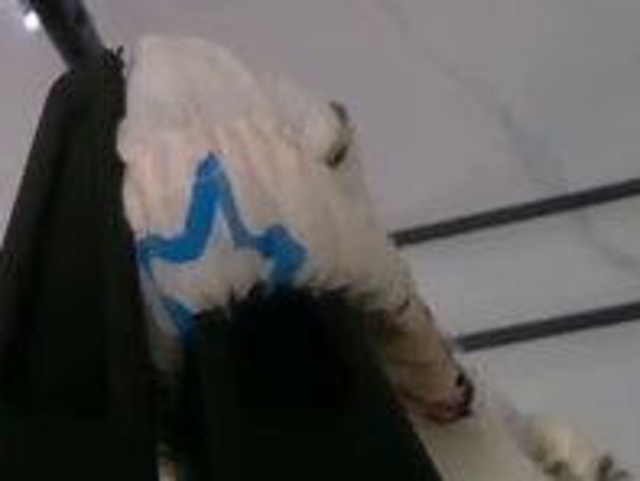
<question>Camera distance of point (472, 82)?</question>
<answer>1.43 m</answer>
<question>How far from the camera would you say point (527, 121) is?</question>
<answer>1.39 m</answer>
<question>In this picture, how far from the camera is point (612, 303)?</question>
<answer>1.28 m</answer>
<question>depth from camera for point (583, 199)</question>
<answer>1.34 m</answer>
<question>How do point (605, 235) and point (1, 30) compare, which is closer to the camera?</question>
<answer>point (605, 235)</answer>
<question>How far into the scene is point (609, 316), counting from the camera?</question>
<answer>1.27 m</answer>
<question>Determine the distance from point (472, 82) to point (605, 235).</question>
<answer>0.25 m</answer>
